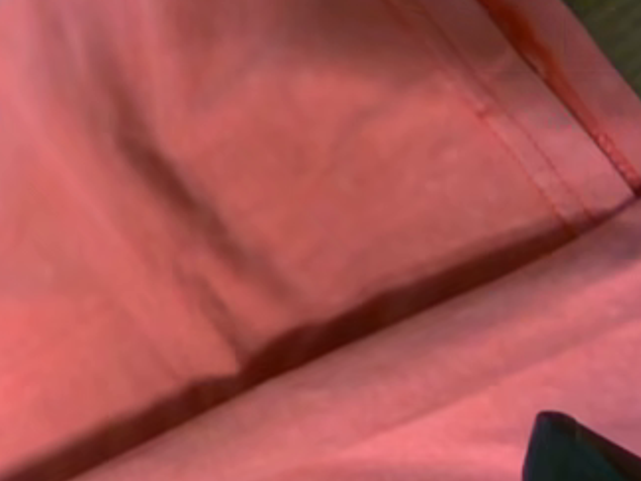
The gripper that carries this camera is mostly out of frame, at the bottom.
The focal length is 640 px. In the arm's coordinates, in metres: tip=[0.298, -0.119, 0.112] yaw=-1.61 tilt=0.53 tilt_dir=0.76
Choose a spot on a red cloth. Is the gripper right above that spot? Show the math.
Red cloth: pixel (228, 232)
Spot straight below the gripper: (377, 318)
Error right in the image ≈ -0.053 m
Error up in the image ≈ 0.026 m
Image right, in the arm's axes = (cos(yaw), sin(yaw)) = (cos(-1.61), sin(-1.61)) = (-0.039, -0.999)
Image up, in the arm's axes = (-sin(yaw), cos(yaw)) = (0.999, -0.039)
Move = error right × image right + error up × image up = -0.053 × (-0.039, -0.999) + 0.026 × (0.999, -0.039) = (0.028, 0.052) m
Target = tip + move = (0.298, -0.119) + (0.028, 0.052) = (0.326, -0.067) m
Length of the move = √(0.028² + 0.052²) = 0.059 m
Lined up (within 0.02 m)? 0.059 ≥ 0.02, so no
